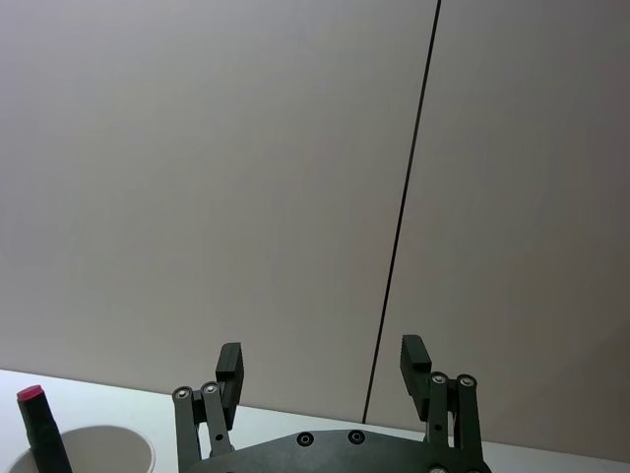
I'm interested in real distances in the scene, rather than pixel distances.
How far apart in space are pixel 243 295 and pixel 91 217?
0.210 metres

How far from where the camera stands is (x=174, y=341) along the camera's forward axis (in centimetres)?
50.2

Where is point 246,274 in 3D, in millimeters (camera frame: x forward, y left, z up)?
(480, 82, -46)

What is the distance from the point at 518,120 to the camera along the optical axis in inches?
16.68

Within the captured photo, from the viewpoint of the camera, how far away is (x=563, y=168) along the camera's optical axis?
0.430 metres

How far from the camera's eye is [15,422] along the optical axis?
0.431 meters

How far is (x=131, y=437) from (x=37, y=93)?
397 millimetres

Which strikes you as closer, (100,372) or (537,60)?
(537,60)

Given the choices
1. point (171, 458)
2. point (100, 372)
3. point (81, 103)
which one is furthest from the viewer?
point (100, 372)

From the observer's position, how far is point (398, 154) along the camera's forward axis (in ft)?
1.447

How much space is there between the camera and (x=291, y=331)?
49.1 cm

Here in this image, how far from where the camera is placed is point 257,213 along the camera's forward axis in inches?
18.26

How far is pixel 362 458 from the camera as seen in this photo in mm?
96

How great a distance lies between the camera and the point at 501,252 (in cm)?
45.5

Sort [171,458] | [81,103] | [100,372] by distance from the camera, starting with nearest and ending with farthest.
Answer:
[171,458] → [81,103] → [100,372]

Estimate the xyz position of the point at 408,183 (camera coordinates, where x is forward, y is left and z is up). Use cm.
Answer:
(44.8, -11.0, 6.1)

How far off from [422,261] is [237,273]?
0.740 feet

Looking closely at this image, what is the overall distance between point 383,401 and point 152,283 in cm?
33.4

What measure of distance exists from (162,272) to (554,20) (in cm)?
52.3

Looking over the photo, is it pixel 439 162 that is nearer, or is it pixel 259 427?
pixel 439 162

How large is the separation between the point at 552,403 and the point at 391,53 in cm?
47.1

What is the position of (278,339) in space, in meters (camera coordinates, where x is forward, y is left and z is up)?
(0.494, 0.044, -0.131)

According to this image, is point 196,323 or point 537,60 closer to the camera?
point 537,60
